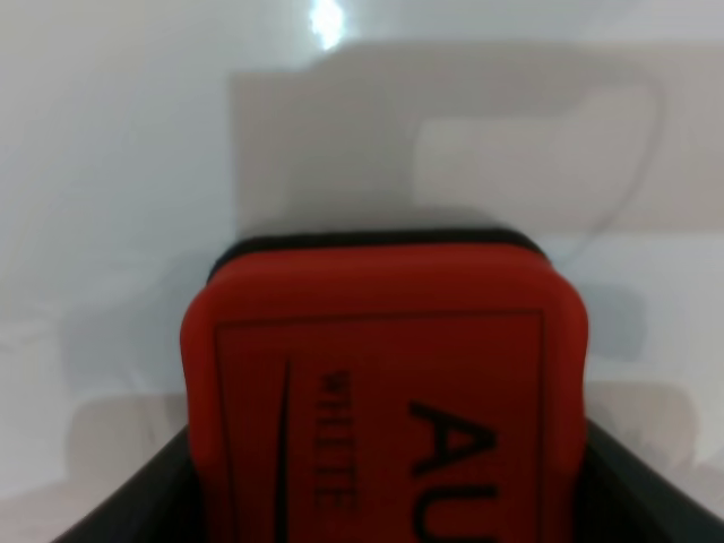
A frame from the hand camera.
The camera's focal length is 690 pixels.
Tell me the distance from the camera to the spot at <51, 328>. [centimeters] 10.8 cm
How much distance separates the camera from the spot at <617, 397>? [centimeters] 11.5 cm
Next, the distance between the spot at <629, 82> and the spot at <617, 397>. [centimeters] 5.1 cm
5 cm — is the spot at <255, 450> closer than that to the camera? no
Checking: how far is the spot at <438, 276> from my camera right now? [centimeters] 8.9 cm
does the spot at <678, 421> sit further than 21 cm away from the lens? no
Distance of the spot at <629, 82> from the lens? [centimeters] 10.0 cm
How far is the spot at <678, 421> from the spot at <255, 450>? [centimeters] 7.1 cm
